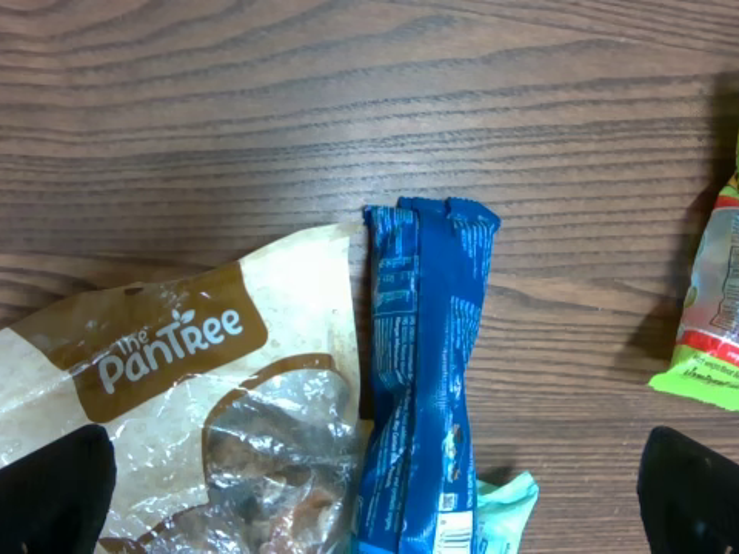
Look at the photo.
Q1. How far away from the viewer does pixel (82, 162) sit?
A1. 20.9 centimeters

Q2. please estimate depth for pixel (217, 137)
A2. 21.8 centimeters

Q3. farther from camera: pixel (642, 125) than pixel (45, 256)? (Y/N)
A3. Y

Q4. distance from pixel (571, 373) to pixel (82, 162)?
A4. 25.0 centimeters

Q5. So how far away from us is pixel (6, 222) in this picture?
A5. 20.6 centimeters

